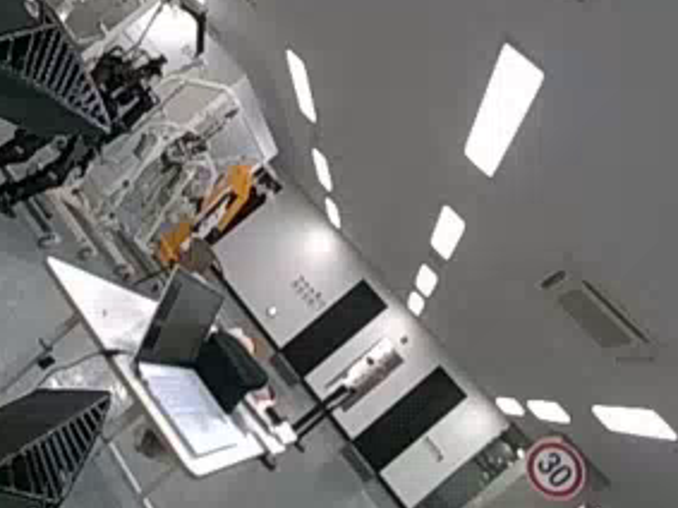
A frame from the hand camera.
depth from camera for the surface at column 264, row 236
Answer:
837 centimeters.
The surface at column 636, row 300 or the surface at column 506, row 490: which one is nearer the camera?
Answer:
The surface at column 636, row 300.
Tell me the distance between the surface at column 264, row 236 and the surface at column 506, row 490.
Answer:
506 centimeters.
